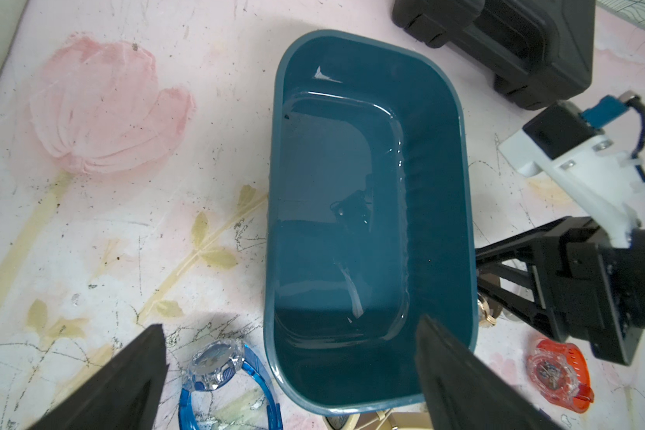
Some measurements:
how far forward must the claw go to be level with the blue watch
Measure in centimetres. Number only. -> 5
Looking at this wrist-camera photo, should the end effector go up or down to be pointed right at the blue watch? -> down
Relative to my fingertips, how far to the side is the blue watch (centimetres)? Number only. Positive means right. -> -5
